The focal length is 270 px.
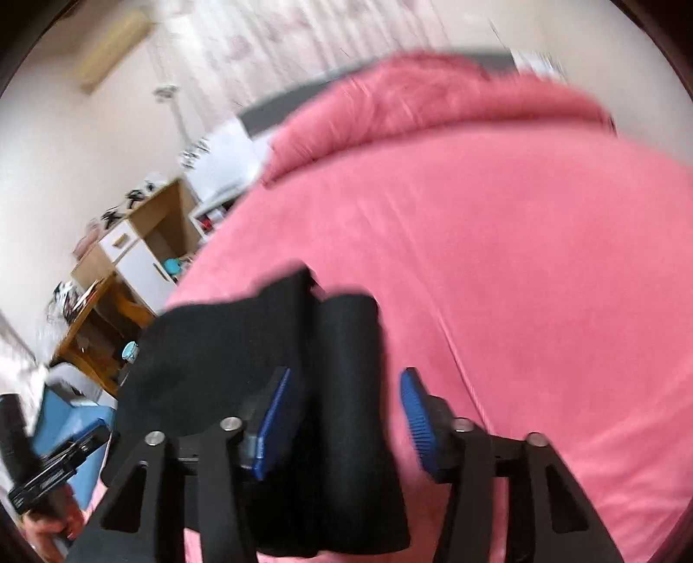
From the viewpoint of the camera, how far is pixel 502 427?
0.153m

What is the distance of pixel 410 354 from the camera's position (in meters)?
0.230

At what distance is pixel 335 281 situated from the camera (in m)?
0.342

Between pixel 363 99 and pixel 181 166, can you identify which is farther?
pixel 181 166

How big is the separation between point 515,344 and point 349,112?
37.59 inches

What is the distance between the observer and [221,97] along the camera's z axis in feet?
4.026

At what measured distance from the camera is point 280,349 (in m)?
0.169

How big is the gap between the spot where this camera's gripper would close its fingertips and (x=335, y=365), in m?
0.041

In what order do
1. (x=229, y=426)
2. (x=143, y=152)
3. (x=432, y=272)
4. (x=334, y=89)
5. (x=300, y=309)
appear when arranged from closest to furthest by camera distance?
(x=229, y=426), (x=300, y=309), (x=432, y=272), (x=334, y=89), (x=143, y=152)

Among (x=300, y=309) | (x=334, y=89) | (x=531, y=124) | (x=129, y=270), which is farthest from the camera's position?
(x=129, y=270)

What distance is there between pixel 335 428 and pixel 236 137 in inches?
72.35

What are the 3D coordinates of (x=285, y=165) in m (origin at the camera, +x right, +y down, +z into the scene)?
(-0.229, -0.510, 0.898)

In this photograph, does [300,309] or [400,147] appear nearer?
[300,309]

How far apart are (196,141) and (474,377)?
81.53 inches

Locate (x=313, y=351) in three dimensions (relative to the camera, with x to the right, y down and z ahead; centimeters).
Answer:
(-2.2, 3.5, 17.8)

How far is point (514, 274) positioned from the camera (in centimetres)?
24.5

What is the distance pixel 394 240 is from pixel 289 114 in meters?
1.492

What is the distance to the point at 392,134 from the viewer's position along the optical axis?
0.808 m

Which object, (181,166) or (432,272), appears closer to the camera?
(432,272)

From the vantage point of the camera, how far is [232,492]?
4.6 cm

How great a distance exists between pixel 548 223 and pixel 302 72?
166.8 cm

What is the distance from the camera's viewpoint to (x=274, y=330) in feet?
0.582

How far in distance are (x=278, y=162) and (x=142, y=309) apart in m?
1.070

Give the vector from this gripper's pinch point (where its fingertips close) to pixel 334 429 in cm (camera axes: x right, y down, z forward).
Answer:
(-0.8, 3.8, 1.2)

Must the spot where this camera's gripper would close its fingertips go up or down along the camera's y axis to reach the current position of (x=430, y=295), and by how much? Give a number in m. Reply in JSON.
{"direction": "up", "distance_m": 0.042}

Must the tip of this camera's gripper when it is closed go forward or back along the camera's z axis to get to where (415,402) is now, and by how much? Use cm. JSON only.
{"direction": "back", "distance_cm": 3.6}

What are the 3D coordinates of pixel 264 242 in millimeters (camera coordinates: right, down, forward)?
(-169, -120, 529)
